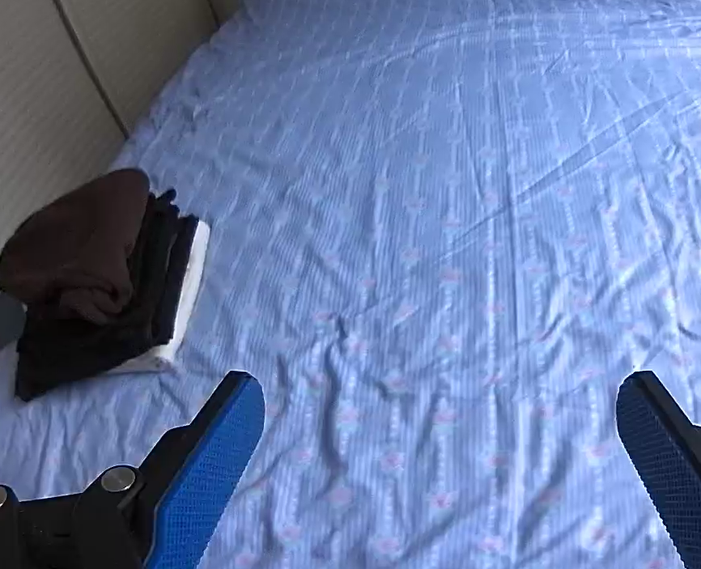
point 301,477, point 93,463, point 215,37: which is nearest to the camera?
point 301,477

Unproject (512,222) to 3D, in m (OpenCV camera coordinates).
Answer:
(0.207, -0.078, 0.609)

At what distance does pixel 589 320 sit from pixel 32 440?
32.13 inches

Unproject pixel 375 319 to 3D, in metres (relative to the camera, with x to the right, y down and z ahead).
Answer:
(0.029, 0.041, 0.587)

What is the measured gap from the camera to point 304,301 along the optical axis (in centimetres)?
63.3

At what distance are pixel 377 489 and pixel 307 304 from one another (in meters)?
0.251

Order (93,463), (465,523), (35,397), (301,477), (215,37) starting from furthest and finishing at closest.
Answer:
(215,37) → (35,397) → (93,463) → (301,477) → (465,523)

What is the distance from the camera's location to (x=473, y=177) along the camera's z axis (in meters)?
0.676

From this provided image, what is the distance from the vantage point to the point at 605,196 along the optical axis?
0.590 metres

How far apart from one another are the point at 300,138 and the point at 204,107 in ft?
1.219

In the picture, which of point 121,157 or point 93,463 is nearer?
point 93,463

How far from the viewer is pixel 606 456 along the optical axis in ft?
1.360

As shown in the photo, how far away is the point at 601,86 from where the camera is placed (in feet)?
2.390

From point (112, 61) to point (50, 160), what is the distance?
51.5 centimetres

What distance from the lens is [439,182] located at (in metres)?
0.690

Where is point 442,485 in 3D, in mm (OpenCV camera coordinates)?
(84, 200, 459)

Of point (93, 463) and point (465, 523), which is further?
point (93, 463)

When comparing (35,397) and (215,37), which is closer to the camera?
(35,397)

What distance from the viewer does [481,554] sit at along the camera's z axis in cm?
40.9

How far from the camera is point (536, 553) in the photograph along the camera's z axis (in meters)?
0.391

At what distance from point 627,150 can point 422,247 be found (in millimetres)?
342

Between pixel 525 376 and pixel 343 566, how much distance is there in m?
0.274

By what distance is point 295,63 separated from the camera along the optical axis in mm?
1086
